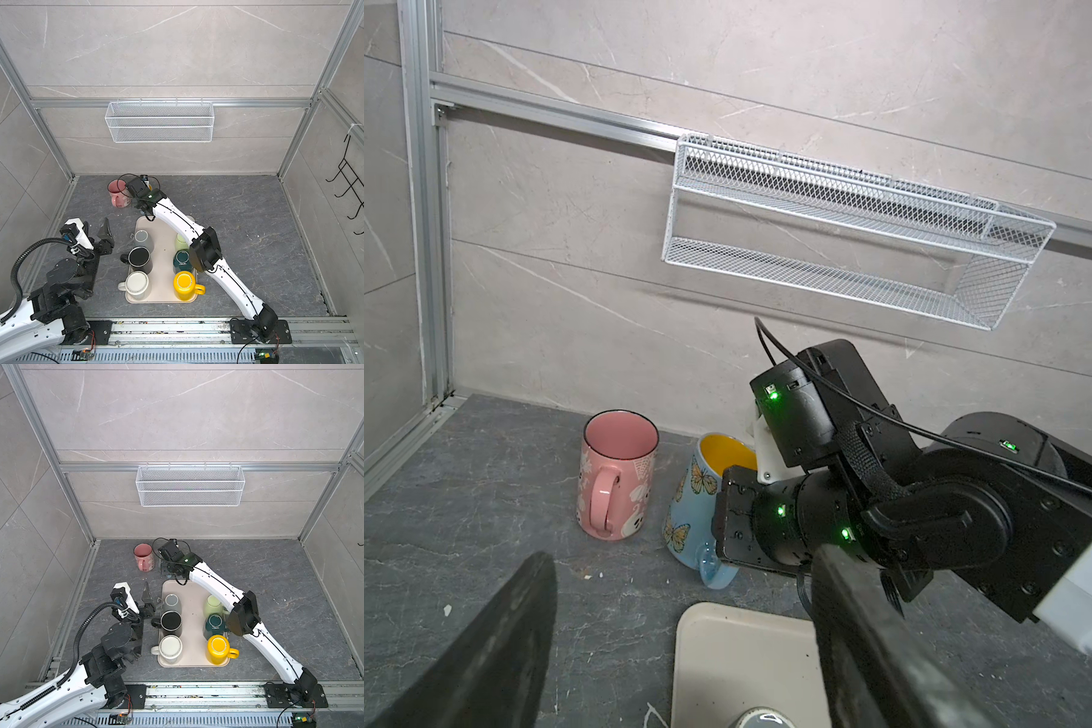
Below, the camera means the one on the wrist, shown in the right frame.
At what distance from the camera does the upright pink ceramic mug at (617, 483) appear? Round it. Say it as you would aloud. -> forty-three centimetres
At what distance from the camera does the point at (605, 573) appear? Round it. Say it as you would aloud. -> forty-four centimetres
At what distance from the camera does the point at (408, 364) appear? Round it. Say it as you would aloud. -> fifty-eight centimetres
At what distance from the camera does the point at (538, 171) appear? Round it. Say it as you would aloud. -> fifty-five centimetres
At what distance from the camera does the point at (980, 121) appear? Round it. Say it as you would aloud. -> fifty-six centimetres
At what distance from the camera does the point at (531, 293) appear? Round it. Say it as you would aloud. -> sixty-one centimetres
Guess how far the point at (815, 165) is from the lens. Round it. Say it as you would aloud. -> fifty-four centimetres
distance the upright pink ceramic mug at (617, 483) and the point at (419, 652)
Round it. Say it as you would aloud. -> twenty-one centimetres
